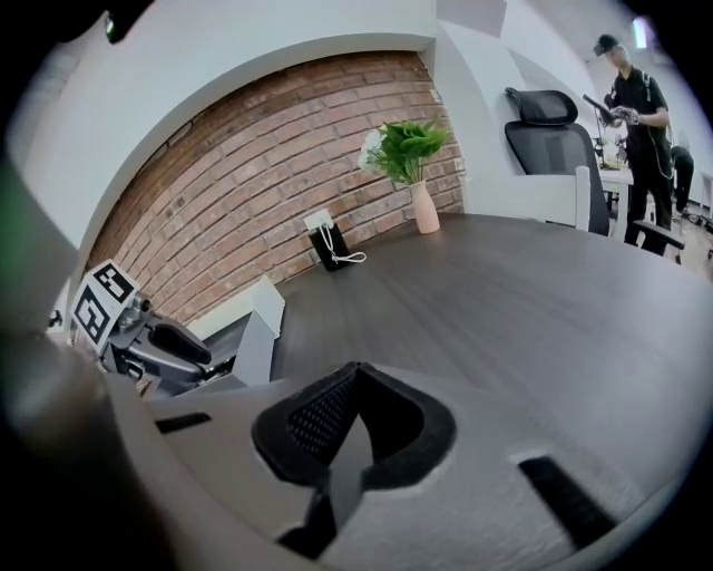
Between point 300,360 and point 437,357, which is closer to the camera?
point 437,357

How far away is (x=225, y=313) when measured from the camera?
0.906 ft

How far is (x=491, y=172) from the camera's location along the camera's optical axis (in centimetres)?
44.6

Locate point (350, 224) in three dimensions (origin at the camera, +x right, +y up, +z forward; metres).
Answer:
(-0.027, 0.188, 0.550)

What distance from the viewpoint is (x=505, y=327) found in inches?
4.94

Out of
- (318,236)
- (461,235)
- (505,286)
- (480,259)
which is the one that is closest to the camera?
(505,286)

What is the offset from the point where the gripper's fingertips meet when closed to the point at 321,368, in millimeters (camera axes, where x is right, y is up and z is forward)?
(-35, -48, 72)

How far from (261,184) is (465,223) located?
60.1 cm

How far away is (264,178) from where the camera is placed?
44.2cm

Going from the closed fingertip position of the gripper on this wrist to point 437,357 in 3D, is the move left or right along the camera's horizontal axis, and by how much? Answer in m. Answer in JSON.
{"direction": "right", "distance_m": 0.078}

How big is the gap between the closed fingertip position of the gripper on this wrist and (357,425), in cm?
7.5

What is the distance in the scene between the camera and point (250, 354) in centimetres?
17.7

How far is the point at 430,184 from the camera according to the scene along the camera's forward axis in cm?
55.1

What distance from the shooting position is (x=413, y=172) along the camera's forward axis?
34.2cm

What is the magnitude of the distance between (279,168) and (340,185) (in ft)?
0.67

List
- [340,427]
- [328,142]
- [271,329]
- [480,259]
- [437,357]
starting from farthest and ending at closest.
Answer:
1. [328,142]
2. [271,329]
3. [480,259]
4. [437,357]
5. [340,427]

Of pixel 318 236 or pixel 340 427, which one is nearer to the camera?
pixel 340 427

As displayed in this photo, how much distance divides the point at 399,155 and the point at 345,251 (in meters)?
0.26

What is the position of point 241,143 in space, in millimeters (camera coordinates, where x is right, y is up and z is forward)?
(-372, 436, 380)

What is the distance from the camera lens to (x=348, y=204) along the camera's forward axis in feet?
1.73

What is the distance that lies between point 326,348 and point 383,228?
479mm

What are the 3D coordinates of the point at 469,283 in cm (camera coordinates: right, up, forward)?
(14.5, -0.4, 19.6)

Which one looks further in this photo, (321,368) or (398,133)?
(398,133)

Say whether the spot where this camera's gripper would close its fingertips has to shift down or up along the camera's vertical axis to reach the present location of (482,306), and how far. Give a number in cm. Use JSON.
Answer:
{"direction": "up", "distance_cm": 2.5}

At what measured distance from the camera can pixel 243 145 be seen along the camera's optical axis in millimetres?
386

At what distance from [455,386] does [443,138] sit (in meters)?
0.42

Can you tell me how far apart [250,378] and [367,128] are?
2.278 ft
